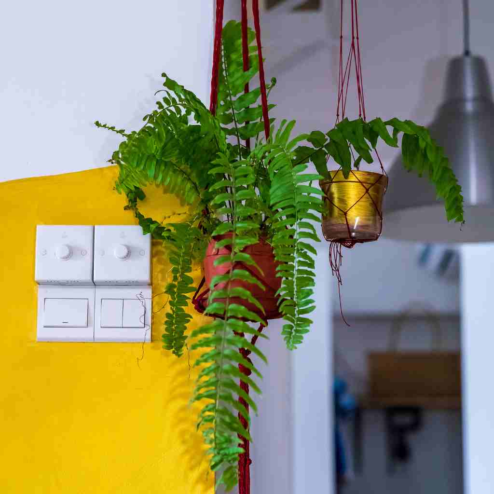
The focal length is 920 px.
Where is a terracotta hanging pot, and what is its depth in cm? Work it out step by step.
Pixel: (256, 291)
Opposite edges: (204, 259), (276, 291)
Size in the image = √((276 - 204)² + (291 - 259)²) = 79 px
Real size ≈ 10.6 cm
Depth = focal length × real size / size in the image = 920 × 10.6 / 79 = 123.4 cm
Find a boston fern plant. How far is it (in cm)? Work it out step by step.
Pixel: (244, 218)
Opposite edges: (220, 481), (251, 32)
Size in the image = √((251 - 220)² + (481 - 32)²) = 450 px
Real size ≈ 61.5 cm
Depth = focal length × real size / size in the image = 920 × 61.5 / 450 = 125.7 cm
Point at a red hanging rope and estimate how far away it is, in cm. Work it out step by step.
Pixel: (212, 107)
Opposite edges: (240, 491), (244, 0)
Size in the image = √((244 - 240)² + (491 - 0)²) = 491 px
Real size ≈ 69.8 cm
Depth = focal length × real size / size in the image = 920 × 69.8 / 491 = 130.8 cm
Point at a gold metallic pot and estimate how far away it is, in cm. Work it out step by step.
Pixel: (353, 206)
Opposite edges: (346, 241), (361, 171)
Size in the image = √((361 - 346)² + (241 - 171)²) = 72 px
Real size ≈ 10.2 cm
Depth = focal length × real size / size in the image = 920 × 10.2 / 72 = 130.3 cm
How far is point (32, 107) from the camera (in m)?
1.447
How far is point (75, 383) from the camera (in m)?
1.373
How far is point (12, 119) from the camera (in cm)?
144.5
